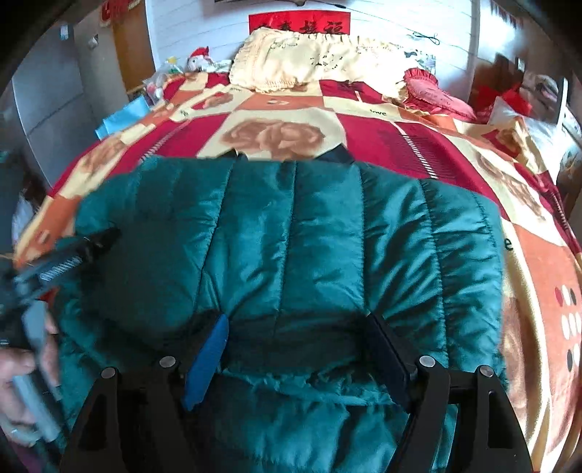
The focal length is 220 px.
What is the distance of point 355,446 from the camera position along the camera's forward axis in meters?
0.09

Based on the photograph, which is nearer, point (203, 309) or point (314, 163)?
point (203, 309)

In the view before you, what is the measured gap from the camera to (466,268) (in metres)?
0.11

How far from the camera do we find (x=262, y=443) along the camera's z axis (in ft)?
0.29

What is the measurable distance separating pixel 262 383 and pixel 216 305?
4.9 cm

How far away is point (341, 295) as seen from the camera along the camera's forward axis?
115 millimetres

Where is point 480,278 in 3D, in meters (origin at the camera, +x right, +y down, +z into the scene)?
(0.115, 0.012, 0.102)

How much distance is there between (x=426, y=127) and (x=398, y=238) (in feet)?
1.49

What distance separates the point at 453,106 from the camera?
0.52 m

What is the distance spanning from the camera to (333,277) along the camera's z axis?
0.12 meters

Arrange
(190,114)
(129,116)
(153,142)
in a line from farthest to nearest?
(129,116) → (190,114) → (153,142)

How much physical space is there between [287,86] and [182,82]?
0.46 metres

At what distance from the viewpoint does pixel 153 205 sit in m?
0.15

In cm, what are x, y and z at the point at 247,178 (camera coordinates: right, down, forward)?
(-3.3, -5.7, 15.1)

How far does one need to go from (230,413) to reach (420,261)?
13.7 cm

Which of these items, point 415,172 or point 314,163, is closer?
point 314,163

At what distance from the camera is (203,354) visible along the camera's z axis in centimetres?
7.9
